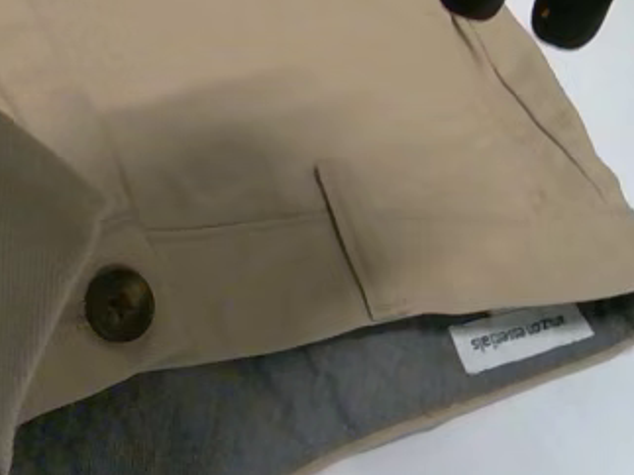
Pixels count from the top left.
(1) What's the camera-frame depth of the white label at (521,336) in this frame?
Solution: Roughly 11.2in
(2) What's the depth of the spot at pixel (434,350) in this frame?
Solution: Roughly 10.2in
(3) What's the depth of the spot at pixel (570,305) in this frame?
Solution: Roughly 11.9in
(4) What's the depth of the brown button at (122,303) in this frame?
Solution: Roughly 7.6in
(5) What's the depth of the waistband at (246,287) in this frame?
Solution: Roughly 8.9in
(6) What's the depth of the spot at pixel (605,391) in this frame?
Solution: Roughly 11.7in
